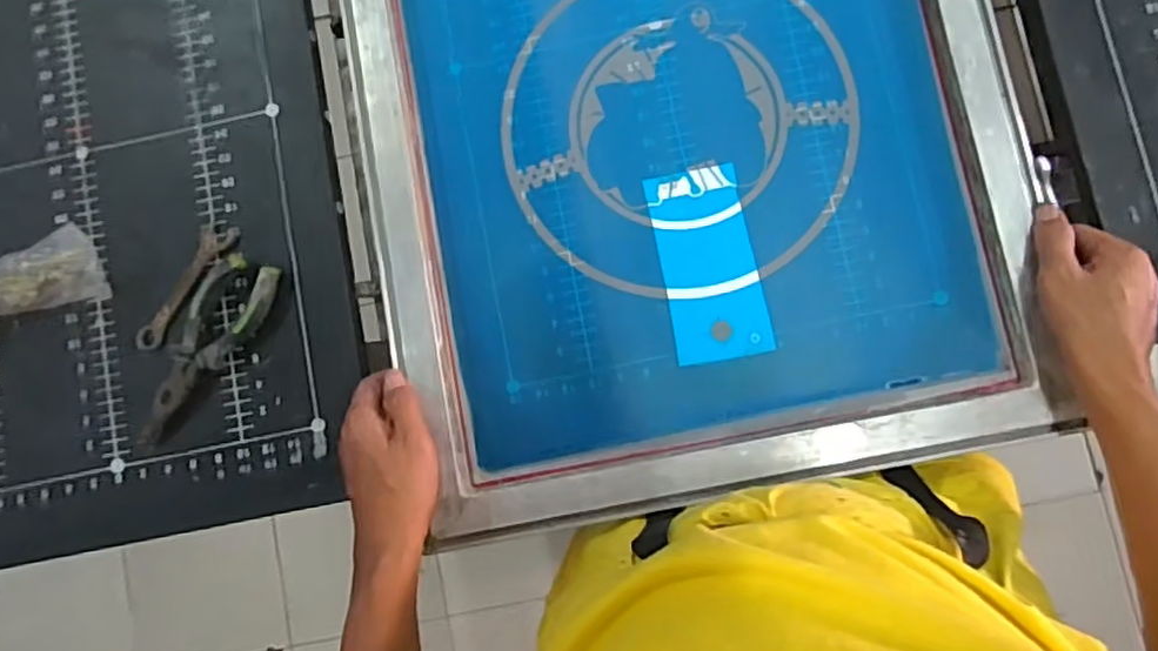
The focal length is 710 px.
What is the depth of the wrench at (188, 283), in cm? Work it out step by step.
Opposite edges: (232, 227), (138, 348)
Actual span across the line of sight ≈ 11.8 cm
Span in pixels = √((232 - 138)² + (348 - 227)²) = 153 px
Depth = focal length · actual span / span in pixels = 710 · 11.8 / 153 = 54.8 cm
